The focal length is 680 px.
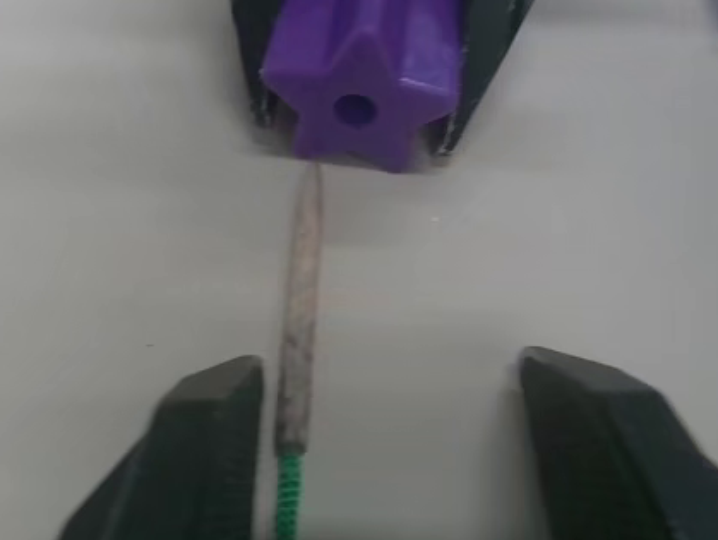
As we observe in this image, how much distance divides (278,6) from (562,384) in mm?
75

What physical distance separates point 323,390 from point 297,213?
0.108ft

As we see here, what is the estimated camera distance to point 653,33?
0.14m

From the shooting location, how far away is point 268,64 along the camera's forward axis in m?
0.11

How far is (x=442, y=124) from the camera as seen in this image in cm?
12.2

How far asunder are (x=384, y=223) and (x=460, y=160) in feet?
0.07

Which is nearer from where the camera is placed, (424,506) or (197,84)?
(424,506)

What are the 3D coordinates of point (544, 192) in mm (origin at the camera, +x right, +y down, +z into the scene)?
(33, -14, 125)

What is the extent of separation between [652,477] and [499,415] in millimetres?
38

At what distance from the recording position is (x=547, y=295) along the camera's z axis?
0.11 meters

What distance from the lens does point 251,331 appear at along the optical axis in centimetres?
10.6

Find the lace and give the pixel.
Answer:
[297,316]

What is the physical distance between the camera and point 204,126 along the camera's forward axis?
12.7 centimetres

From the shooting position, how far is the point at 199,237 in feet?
0.38

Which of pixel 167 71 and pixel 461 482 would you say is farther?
pixel 167 71

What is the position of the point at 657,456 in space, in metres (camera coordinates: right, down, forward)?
(0.030, 0.019, 0.067)

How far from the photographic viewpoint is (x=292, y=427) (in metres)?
0.10
